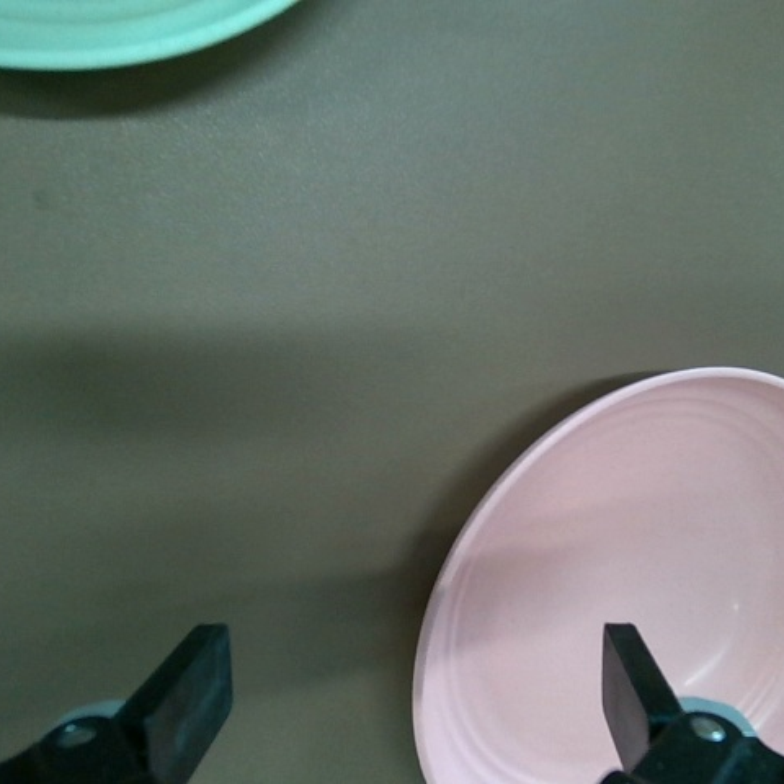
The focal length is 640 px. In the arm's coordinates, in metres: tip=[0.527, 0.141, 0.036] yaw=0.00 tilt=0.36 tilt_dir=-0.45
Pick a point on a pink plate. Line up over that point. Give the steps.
Pink plate: pixel (681, 572)
Where the gripper would land: (381, 561)
Error right in the picture ≈ 0.118 m
Error up in the picture ≈ -0.026 m
Picture right, in the arm's axes = (cos(yaw), sin(yaw)) = (cos(0.00), sin(0.00)) = (1.000, 0.000)
Picture up, in the arm's axes = (-sin(yaw), cos(yaw)) = (0.000, 1.000)
Move = error right · picture right + error up · picture up = 0.118 · (1.000, 0.000) + (-0.026) · (0.000, 1.000) = (0.118, -0.026) m
Goal = tip + move = (0.527, 0.141) + (0.118, -0.026) = (0.645, 0.115) m
Length of the move = √(0.118² + (-0.026)²) = 0.121 m
Lined up before moving (within 0.02 m)? 0.121 ≥ 0.02, so no
